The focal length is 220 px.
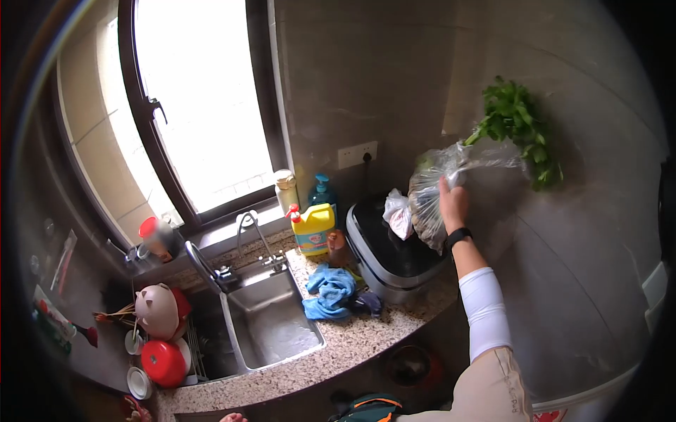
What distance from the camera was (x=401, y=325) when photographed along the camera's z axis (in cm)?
63.0

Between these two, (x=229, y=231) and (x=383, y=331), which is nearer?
(x=383, y=331)

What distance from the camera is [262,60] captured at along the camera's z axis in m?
0.53

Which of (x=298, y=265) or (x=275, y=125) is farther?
(x=298, y=265)

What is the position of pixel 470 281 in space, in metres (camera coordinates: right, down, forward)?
(0.238, 0.132, 0.349)

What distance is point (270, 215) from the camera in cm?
85.1

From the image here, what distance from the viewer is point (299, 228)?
2.365 ft

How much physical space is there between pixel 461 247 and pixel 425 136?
701mm

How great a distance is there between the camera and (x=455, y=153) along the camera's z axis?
16.94 inches

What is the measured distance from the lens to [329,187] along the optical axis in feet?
2.72

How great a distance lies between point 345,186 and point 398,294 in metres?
0.44

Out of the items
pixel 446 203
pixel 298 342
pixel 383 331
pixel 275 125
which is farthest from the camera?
pixel 298 342

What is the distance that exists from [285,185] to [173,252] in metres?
0.56

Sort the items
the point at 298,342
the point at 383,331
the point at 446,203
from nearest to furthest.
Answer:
the point at 446,203 → the point at 383,331 → the point at 298,342

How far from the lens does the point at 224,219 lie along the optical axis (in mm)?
828

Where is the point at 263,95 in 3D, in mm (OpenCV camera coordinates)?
(-280, -399, 623)

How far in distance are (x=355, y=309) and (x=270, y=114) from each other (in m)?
0.72

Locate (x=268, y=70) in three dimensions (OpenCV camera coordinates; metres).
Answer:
(-0.249, -0.456, 0.553)

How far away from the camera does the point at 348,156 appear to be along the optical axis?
2.668 feet

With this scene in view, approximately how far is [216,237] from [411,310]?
0.80 m

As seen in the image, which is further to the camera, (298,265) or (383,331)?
(298,265)

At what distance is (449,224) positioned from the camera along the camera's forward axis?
1.380 ft

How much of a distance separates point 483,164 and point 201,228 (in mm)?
1044
